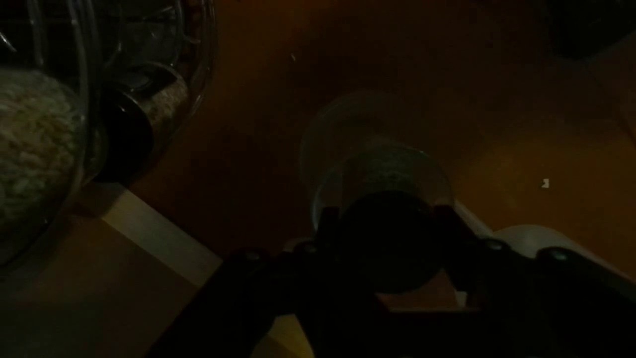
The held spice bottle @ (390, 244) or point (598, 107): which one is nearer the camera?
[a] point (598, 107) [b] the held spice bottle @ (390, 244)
[b]
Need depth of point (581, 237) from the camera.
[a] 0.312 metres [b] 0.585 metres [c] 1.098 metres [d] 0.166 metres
[a]
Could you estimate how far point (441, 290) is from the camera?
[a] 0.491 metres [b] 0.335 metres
[b]
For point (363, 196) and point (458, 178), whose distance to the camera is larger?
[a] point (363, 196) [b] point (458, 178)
[b]
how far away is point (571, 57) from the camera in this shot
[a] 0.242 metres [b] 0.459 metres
[a]
